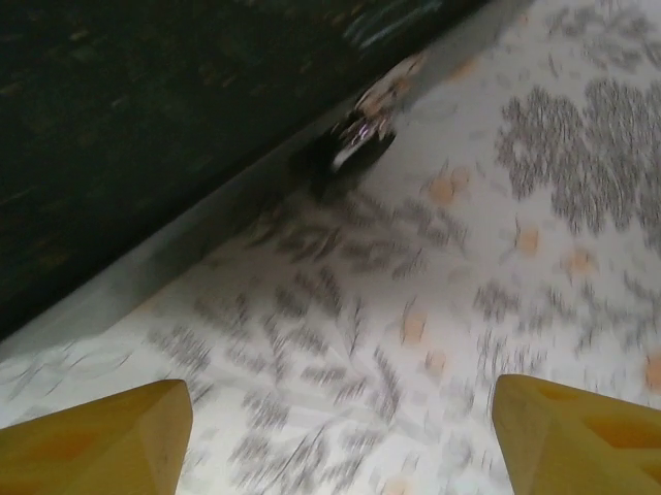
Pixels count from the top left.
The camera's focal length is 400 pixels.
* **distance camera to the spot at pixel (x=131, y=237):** 75 millimeters
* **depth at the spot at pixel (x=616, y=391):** 187 millimeters
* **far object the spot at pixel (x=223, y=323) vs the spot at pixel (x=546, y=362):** The spot at pixel (x=546, y=362)
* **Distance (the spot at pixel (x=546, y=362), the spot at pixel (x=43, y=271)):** 192 millimeters
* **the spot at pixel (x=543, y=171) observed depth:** 193 millimeters
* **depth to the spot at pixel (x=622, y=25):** 212 millimeters
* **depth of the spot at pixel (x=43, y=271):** 71 millimeters
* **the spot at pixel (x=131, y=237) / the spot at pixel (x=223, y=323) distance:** 88 millimeters
